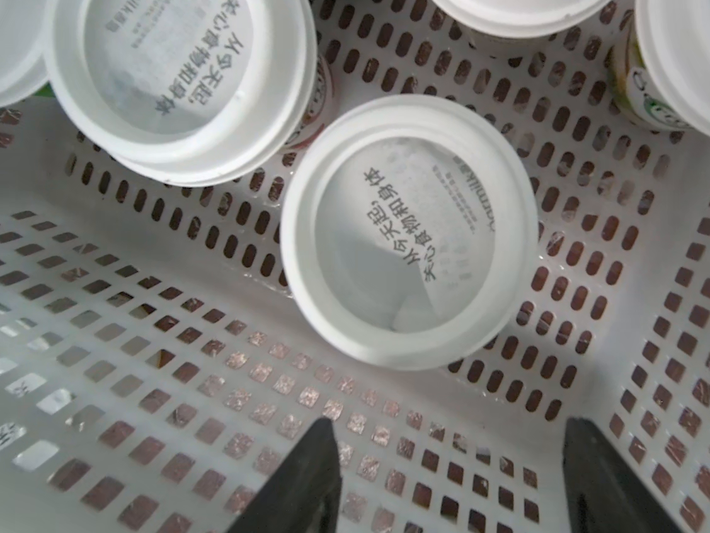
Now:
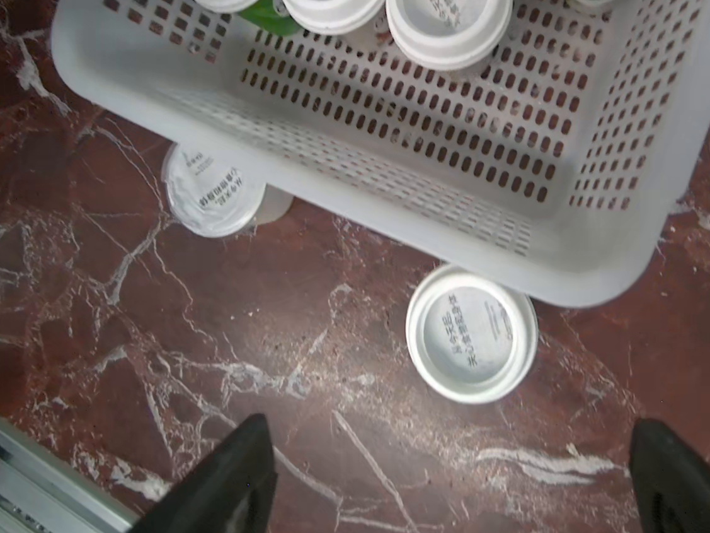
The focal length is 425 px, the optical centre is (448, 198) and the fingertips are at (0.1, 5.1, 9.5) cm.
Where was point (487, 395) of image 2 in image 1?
out of view
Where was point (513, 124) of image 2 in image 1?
[515, 295]
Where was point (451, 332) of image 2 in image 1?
out of view
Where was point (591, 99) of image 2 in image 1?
[645, 269]
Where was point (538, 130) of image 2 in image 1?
[555, 309]
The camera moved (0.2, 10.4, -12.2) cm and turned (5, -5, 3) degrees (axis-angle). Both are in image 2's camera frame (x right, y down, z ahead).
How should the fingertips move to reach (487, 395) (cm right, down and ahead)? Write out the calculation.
Match in image 1: out of view, so can't triangulate
Depth by eye ~ 22.2 cm
Right of the camera ~ 2.0 cm
Down from the camera ~ 9.6 cm
From the fingertips = (right, down, depth) - fingertips = (2.0, 9.6, 22.2) - (0.1, 5.1, 9.5) = (1.9, 4.5, 12.7) cm
Between the fingers? no
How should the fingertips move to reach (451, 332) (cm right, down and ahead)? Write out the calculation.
Match in image 1: out of view, so can't triangulate
Depth by eye ~ 24.0 cm
Right of the camera ~ 0.2 cm
Down from the camera ~ 7.0 cm
From the fingertips = (right, down, depth) - fingertips = (0.2, 7.0, 24.0) - (0.1, 5.1, 9.5) = (0.1, 1.9, 14.5) cm
Between the fingers? no
